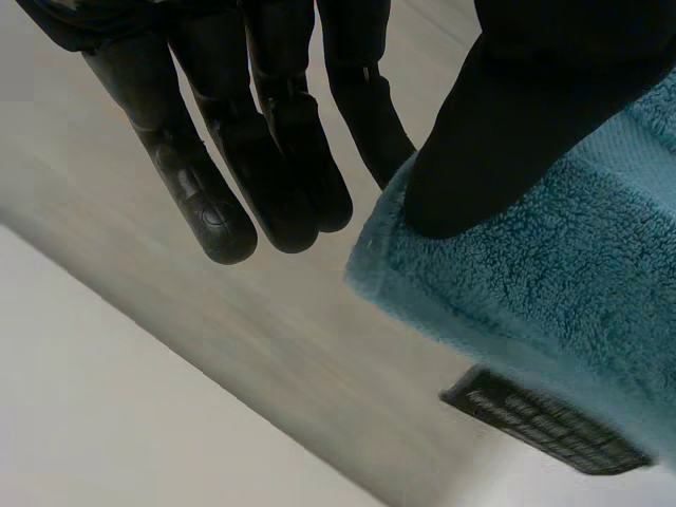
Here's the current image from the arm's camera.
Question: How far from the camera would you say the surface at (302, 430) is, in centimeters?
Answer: 61.7 centimeters

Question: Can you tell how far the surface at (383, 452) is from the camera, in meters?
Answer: 0.621 meters

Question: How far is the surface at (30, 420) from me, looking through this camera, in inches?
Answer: 17.9 inches

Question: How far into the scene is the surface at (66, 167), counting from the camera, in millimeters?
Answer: 579 millimeters

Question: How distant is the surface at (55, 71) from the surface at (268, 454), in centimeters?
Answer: 58.8 centimeters

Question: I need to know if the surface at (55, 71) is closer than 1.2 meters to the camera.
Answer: Yep

